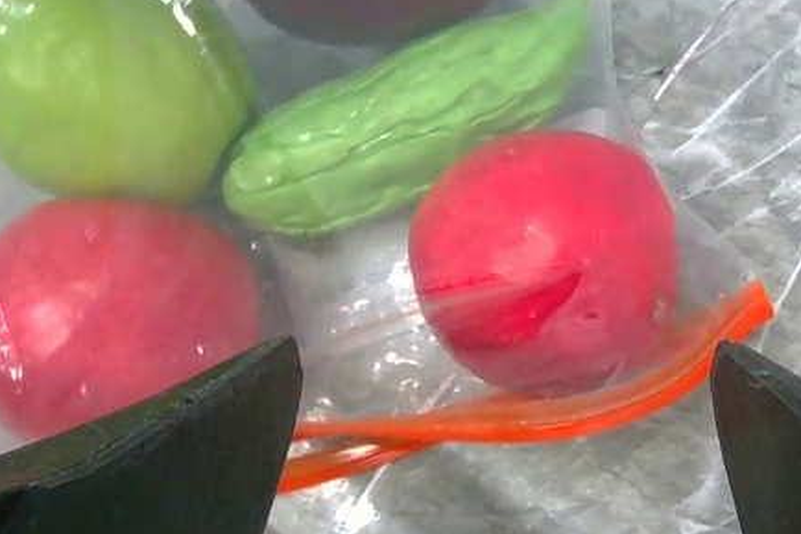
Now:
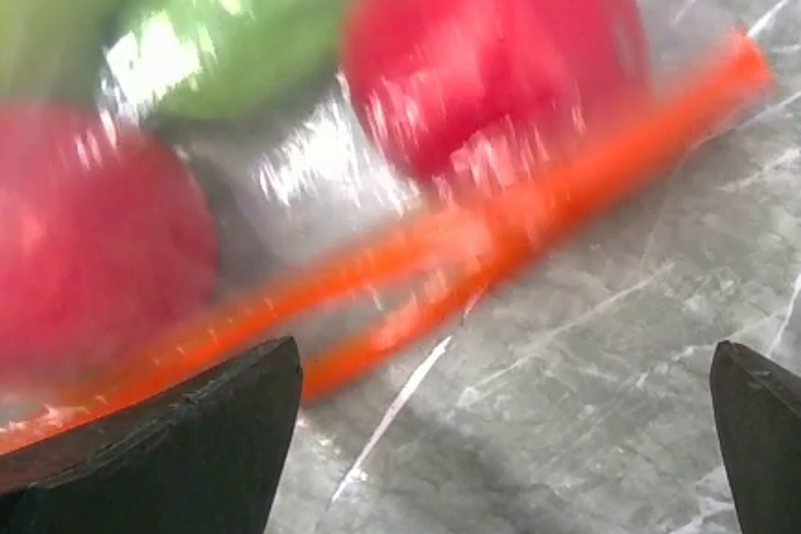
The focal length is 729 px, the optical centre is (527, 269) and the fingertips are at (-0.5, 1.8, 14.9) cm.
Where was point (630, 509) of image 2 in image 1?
[617, 530]
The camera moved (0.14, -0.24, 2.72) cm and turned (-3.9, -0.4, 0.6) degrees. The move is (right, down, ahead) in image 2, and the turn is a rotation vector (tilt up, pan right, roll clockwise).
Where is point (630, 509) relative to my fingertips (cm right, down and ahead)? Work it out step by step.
Same point in image 1: (617, 530)
Lens distortion: small
Corrected for the turn = (617, 530) rotated by (3.9, 0.4, -0.6) degrees = (623, 475)
Shift in y = 475 - 509 = -34 px
Pixels from centre = 475 - 269 = 206 px
Depth = (focal length · move down - pixels from centre · move ahead) / shift = (729 · (-0.24) - 206 · 2.72) / (-34) = (-174.96 - 560.32) / (-34) = -735.28 / (-34) = 21.6 cm
Right of the camera = (x - centre x) · depth / focal length = (630 - 527) · 21.6 / 729 = 3.1 cm
Down from the camera = (y - centre y) · depth / focal length = (509 - 269) · 21.6 / 729 = 7.1 cm
From the fingertips = (right, down, depth) - fingertips = (3.1, 7.1, 21.6) - (-0.5, 1.8, 14.9) = (3.6, 5.3, 6.7) cm
Between the fingers? no
